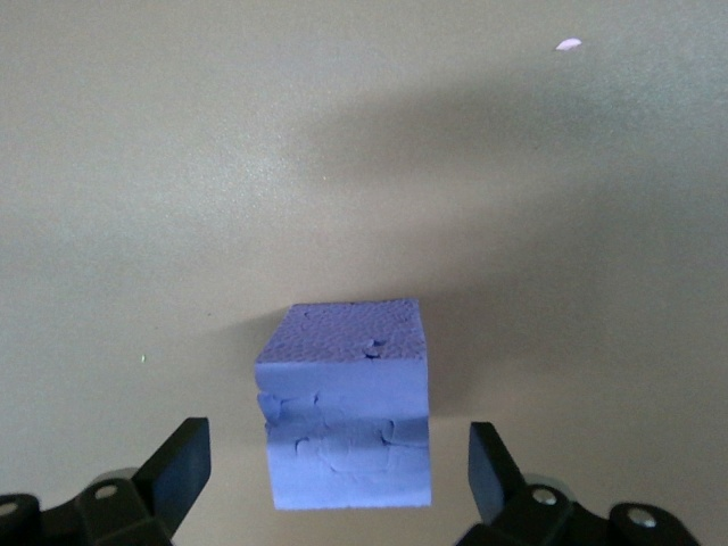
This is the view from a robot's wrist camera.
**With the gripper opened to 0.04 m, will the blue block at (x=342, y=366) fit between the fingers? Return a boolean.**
false

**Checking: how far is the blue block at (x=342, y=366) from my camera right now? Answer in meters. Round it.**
0.15 m

